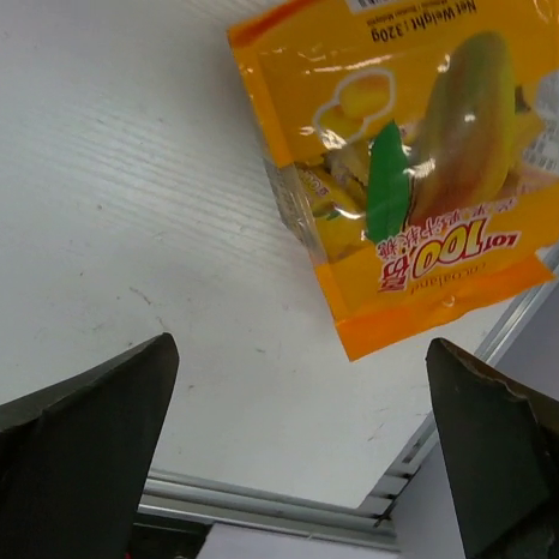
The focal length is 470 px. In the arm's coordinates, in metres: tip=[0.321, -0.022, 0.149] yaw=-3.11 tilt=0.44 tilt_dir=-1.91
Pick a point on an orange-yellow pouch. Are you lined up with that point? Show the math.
Orange-yellow pouch: at (418, 122)
Where the gripper would land: (270, 214)
Offset right in the picture: about 0.058 m
Offset up in the picture: about 0.058 m
Picture right, in the arm's axes = (cos(yaw), sin(yaw)) = (cos(-3.11), sin(-3.11)) = (-1.000, -0.032)
Picture up, in the arm's axes = (-sin(yaw), cos(yaw)) = (0.032, -1.000)
Move = offset right * picture right + offset up * picture up = 0.058 * (-1.000, -0.032) + 0.058 * (0.032, -1.000) = (-0.056, -0.060) m
New position = tip + move = (0.321, -0.022) + (-0.056, -0.060) = (0.265, -0.082) m
Distance to move = sqrt((-0.056)^2 + (-0.060)^2) = 0.082 m
Lined up (within 0.02 m)? 0.082 >= 0.02, so no
